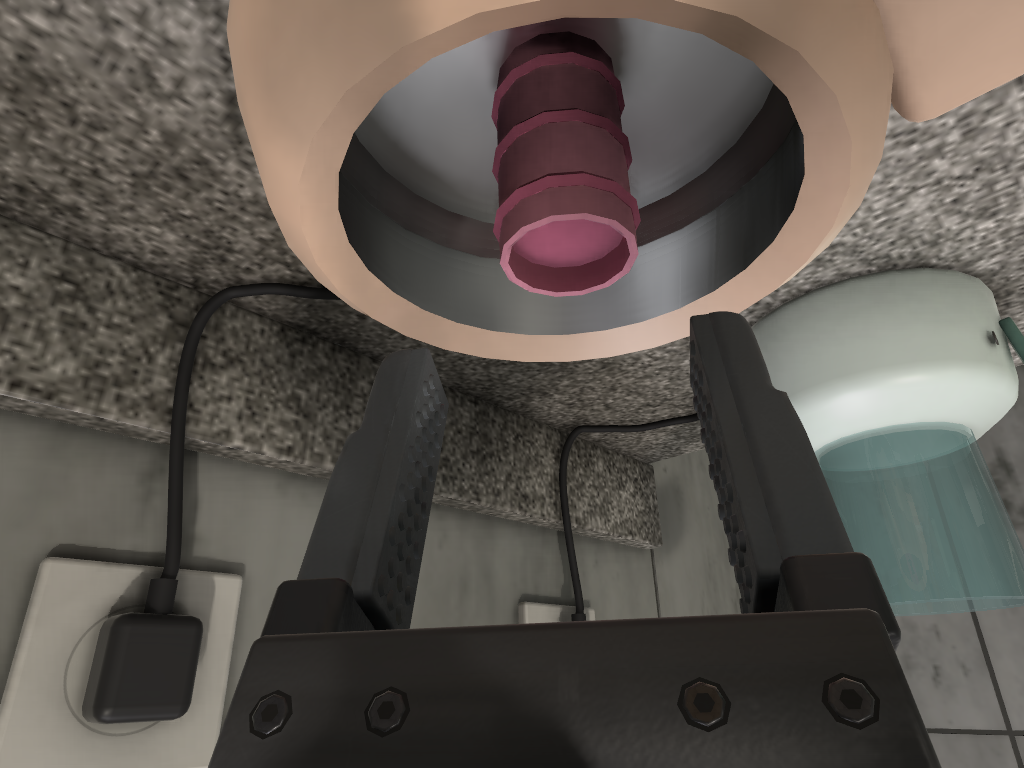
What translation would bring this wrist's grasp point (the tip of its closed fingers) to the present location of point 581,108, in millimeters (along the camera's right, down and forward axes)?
(7, -63, 25)

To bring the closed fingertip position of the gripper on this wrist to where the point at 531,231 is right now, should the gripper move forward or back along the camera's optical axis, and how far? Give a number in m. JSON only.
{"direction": "forward", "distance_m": 0.029}

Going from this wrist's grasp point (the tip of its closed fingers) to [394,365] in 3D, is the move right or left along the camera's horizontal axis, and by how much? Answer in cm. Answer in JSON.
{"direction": "left", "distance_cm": 3.3}

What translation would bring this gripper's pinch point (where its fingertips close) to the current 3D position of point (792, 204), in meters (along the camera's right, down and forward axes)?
(0.060, -0.041, 0.029)

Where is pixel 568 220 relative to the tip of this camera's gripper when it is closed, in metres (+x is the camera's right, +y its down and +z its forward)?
(0.004, -0.036, 0.025)

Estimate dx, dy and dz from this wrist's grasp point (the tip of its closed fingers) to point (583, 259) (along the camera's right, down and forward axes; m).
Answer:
(0.009, -0.029, 0.040)

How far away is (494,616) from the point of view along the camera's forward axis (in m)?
0.44

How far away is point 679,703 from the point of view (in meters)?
0.06

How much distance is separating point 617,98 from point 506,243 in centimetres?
5.7

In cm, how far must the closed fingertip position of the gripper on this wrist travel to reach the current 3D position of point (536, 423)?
37.8

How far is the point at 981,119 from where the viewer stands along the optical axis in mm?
241

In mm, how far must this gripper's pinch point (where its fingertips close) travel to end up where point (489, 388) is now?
324

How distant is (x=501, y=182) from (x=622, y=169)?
0.03 metres

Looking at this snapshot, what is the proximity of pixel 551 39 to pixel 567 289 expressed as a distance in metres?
0.07

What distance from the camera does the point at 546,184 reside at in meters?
0.14

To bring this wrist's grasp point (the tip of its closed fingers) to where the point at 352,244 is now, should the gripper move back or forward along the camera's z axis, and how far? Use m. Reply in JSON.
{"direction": "forward", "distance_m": 0.038}

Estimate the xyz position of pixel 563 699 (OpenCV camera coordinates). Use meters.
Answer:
(0.005, 0.031, 0.063)

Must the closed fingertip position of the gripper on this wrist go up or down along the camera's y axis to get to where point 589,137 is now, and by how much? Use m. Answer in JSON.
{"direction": "up", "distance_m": 0.054}

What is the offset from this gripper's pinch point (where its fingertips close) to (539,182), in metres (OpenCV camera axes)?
(-0.004, -0.042, 0.015)

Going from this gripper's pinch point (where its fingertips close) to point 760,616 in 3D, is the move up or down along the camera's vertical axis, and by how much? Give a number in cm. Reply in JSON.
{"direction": "down", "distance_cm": 2.8}
